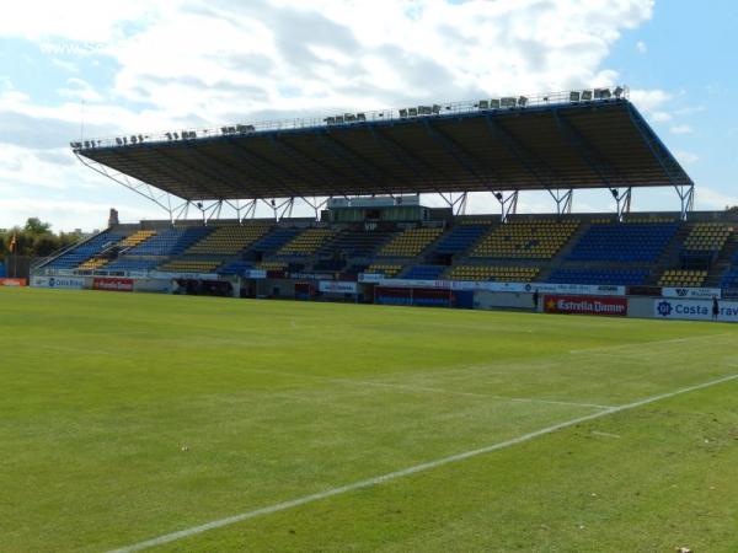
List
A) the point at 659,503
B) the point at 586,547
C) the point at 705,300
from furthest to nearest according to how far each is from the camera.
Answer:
the point at 705,300 → the point at 659,503 → the point at 586,547

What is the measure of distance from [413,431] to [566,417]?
3021 millimetres

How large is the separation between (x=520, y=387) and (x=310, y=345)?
1000 cm

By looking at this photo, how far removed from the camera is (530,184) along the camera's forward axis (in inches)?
2889

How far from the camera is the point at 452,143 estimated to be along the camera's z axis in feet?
219

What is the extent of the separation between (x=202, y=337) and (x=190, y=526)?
20.2 metres

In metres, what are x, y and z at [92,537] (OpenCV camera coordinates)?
(-2.23, 2.11, 5.85)

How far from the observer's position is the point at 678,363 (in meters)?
21.2

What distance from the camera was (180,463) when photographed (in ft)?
26.8

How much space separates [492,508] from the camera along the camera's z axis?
22.7 feet

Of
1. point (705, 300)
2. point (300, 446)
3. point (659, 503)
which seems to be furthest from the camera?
point (705, 300)

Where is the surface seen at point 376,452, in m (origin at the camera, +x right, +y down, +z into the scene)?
(0.10, 2.19, 8.95)

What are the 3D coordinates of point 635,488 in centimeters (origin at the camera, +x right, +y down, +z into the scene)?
(286, 228, 777)

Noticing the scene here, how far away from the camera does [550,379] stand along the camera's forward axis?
658 inches

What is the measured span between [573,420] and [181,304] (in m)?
45.3

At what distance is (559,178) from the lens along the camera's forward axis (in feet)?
231

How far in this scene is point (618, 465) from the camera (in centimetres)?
876

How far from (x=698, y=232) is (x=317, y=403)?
2373 inches

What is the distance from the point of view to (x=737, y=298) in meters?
52.5

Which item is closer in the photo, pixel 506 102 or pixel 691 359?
pixel 691 359

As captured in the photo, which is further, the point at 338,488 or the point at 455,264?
the point at 455,264

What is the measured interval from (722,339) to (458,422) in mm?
25475

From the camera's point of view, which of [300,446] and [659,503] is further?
[300,446]
